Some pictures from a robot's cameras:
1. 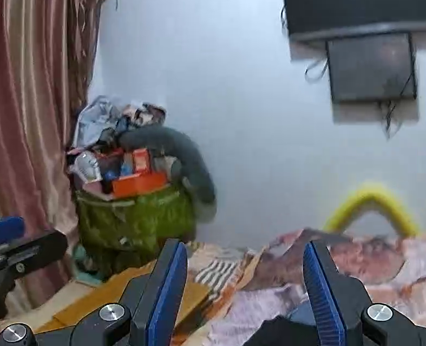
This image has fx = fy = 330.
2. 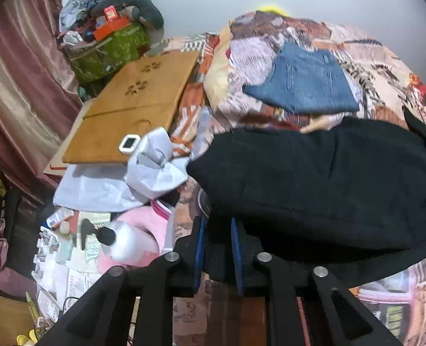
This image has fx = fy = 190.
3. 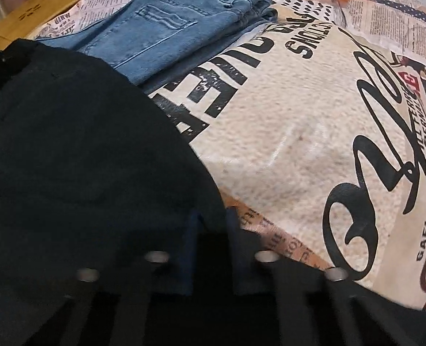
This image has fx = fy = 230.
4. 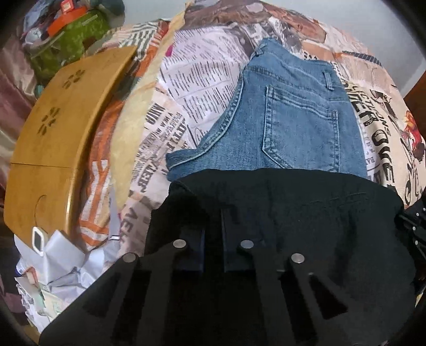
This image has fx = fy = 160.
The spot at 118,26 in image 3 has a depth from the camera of 23 centimetres.
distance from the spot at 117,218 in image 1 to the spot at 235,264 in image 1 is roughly 82 centimetres
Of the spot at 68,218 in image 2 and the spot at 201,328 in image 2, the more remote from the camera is the spot at 68,218 in image 2.
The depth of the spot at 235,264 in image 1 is 113 centimetres.
